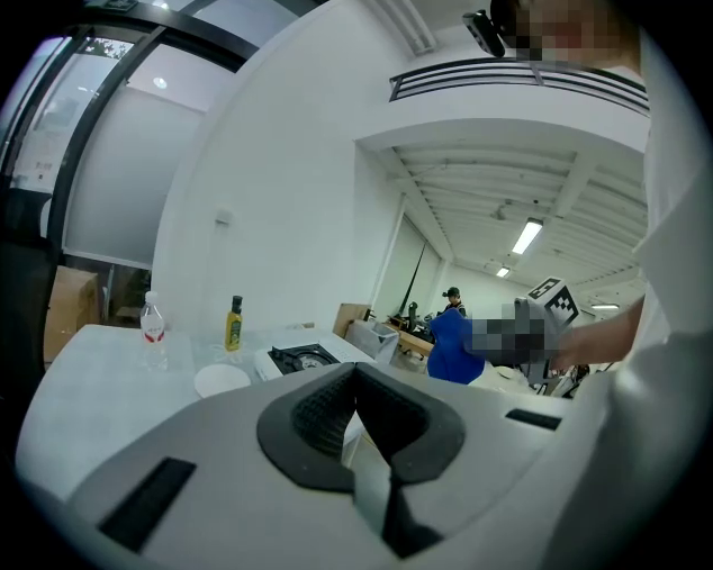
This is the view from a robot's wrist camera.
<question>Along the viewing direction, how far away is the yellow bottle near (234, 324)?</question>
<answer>0.50m</answer>
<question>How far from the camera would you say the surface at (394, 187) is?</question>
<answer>2.07m</answer>
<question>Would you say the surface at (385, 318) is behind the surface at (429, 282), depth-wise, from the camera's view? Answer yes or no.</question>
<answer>No</answer>
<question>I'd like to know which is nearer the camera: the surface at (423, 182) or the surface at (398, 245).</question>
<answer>The surface at (423, 182)</answer>
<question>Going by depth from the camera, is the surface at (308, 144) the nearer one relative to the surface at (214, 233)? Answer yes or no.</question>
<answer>No</answer>
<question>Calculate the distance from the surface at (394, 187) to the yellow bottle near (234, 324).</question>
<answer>2.33m</answer>
